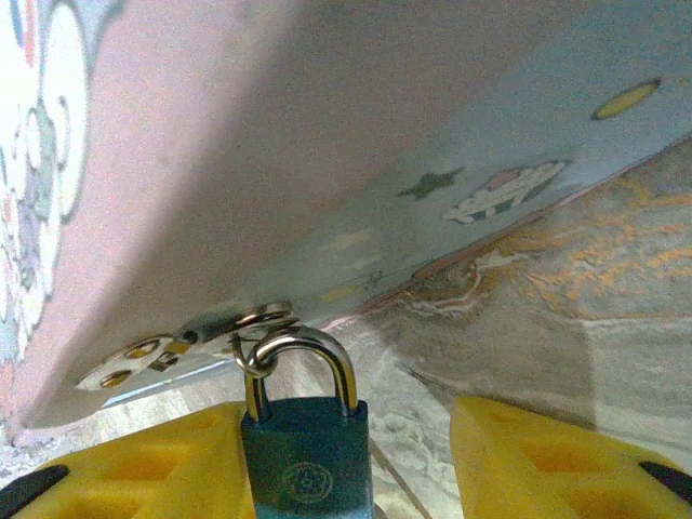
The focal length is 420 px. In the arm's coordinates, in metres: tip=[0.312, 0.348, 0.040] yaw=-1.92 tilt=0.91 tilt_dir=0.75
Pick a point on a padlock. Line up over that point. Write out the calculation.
Padlock: at (308, 460)
Spot straight below the gripper: (352, 419)
Error right in the image ≈ 0.004 m
Error up in the image ≈ -0.002 m
Image right, in the arm's axes = (cos(yaw), sin(yaw)) = (cos(-1.92), sin(-1.92)) = (-0.342, -0.940)
Image up, in the arm's axes = (-sin(yaw), cos(yaw)) = (0.940, -0.342)
Move = error right · image right + error up · image up = 0.004 · (-0.342, -0.940) + (-0.002) · (0.940, -0.342) = (-0.003, -0.003) m
Target = tip + move = (0.312, 0.348) + (-0.003, -0.003) = (0.309, 0.345) m
Distance to move = √((-0.003)² + (-0.003)²) = 0.004 m
Lined up already (within 0.02 m)? 0.004 < 0.02, so yes
